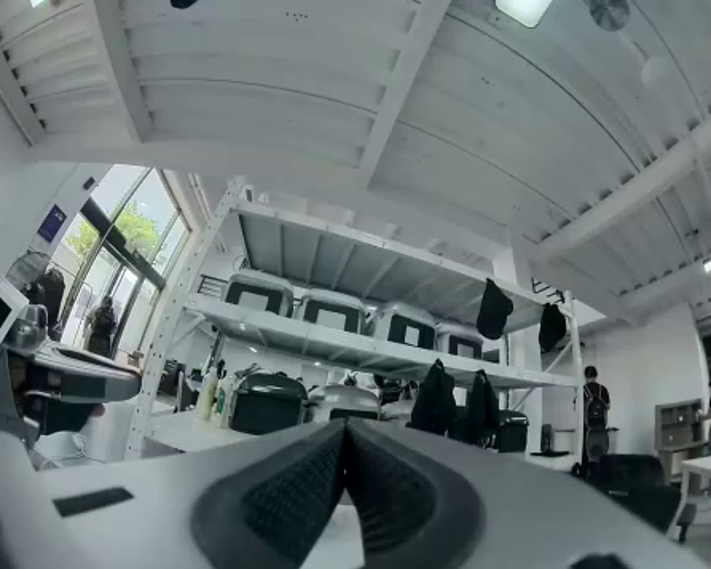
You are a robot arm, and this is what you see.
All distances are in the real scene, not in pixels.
From pixel (306, 305) to pixel (311, 96) it is 4.7 ft.
Pixel (520, 391) is at a depth of 4.7 ft.
Seen from the camera, of pixel (311, 96) and pixel (152, 450) the further one is pixel (311, 96).
